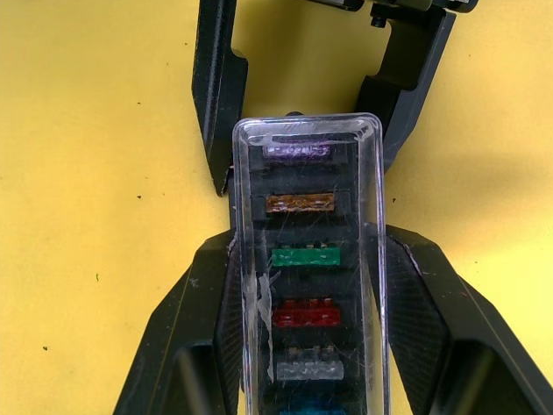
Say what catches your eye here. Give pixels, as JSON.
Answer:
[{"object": "clear cover", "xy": [305, 261]}]

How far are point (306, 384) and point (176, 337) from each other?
4.6cm

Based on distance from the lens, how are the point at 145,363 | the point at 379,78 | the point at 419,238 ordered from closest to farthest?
the point at 145,363 → the point at 419,238 → the point at 379,78

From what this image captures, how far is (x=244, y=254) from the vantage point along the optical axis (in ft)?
0.311

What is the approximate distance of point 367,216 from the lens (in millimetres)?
95

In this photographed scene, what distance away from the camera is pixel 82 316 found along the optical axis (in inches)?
4.86

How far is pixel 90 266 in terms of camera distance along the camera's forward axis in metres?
0.125

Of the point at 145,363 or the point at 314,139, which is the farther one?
the point at 314,139

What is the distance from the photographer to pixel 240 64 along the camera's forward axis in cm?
10.4

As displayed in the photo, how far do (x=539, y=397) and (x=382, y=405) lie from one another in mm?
49

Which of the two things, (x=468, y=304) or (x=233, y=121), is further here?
(x=233, y=121)

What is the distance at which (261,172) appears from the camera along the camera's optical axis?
9.7cm

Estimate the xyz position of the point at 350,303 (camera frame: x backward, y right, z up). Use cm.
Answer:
(-9.3, 2.0, -2.6)

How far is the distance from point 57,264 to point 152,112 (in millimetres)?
65

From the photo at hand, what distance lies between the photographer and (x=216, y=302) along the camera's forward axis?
66mm

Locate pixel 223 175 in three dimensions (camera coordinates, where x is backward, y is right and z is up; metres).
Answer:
(-0.114, -0.017, 0.011)

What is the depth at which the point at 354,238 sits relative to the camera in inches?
3.71

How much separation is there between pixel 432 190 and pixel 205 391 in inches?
3.98
